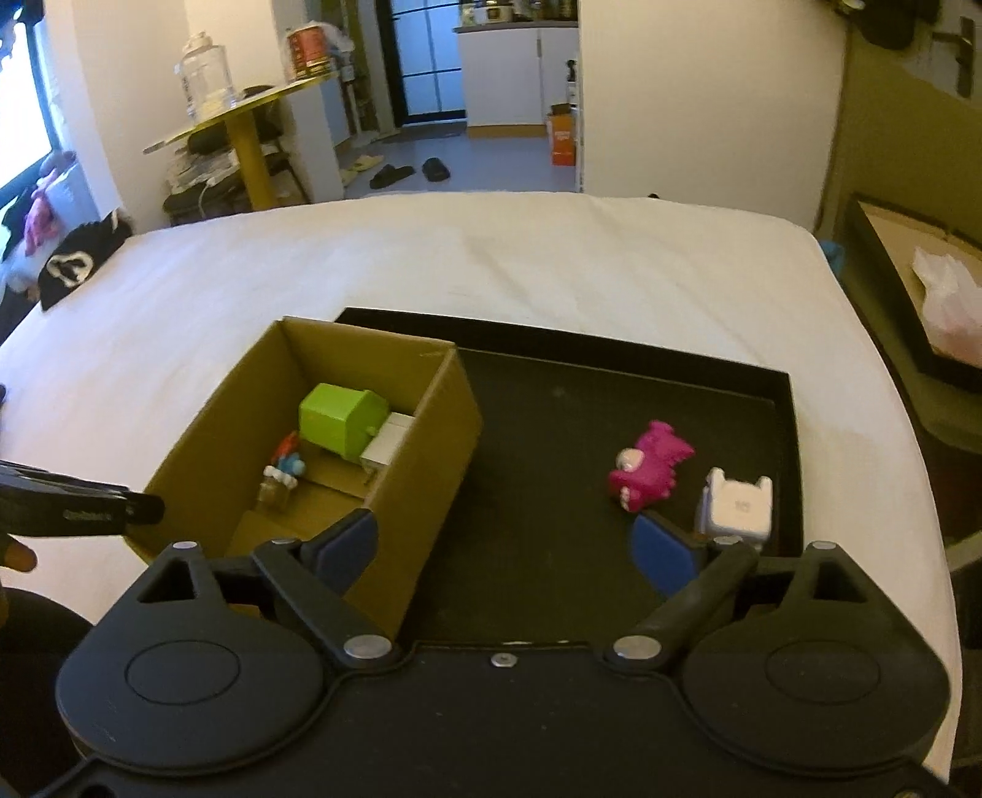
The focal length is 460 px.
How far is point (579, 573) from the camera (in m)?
0.269
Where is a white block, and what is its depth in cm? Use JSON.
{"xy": [736, 503], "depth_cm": 24.7}
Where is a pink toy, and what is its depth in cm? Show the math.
Pixel: (650, 463)
Opposite edges: (628, 449), (672, 490)
Size in pixels = sqrt((672 - 628)^2 + (490 - 449)^2) = 60 px
True size ≈ 4.0 cm
Distance = focal length * true size / size in pixels = 460 * 4.0 / 60 = 30.7 cm
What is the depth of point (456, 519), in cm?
30.1
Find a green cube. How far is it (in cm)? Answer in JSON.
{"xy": [341, 423], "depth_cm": 29.2}
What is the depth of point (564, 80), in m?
2.084
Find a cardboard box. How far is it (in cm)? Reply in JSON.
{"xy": [429, 454], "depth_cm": 24.9}
